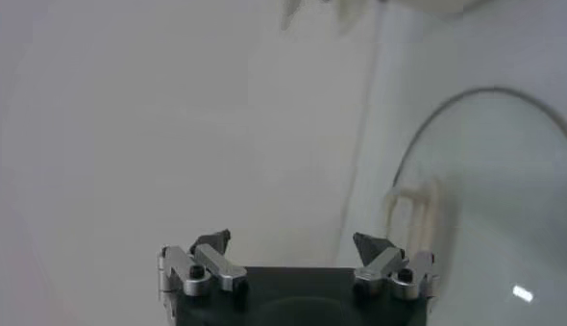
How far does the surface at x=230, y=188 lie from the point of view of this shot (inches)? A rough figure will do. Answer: 26
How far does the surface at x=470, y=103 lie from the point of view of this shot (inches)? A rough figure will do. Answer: 12
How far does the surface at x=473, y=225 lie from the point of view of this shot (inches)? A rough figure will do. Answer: 11
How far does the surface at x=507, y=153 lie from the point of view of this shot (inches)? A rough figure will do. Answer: 10
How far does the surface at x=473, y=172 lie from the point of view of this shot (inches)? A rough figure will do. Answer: 11
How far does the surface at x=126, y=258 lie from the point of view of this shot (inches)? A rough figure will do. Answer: 26
